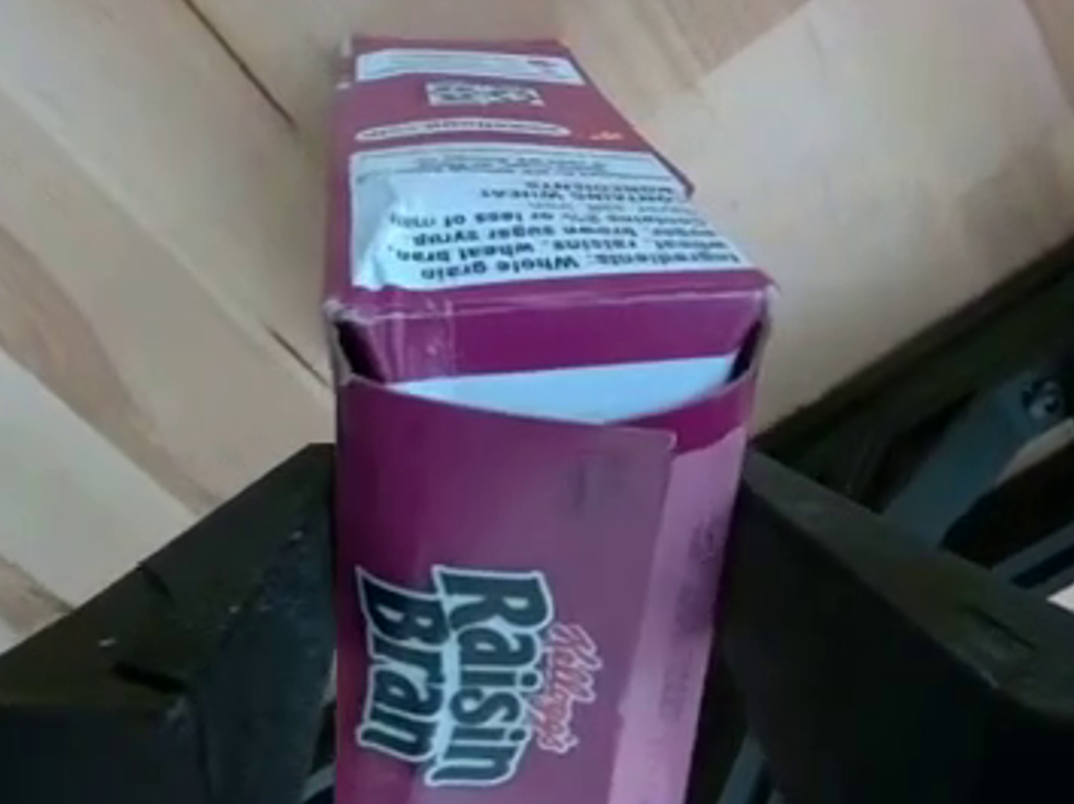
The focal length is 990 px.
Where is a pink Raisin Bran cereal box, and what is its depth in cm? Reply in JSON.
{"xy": [550, 307], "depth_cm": 8.2}
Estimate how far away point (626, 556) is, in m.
0.09
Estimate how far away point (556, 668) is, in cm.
9.3
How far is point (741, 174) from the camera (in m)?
0.20
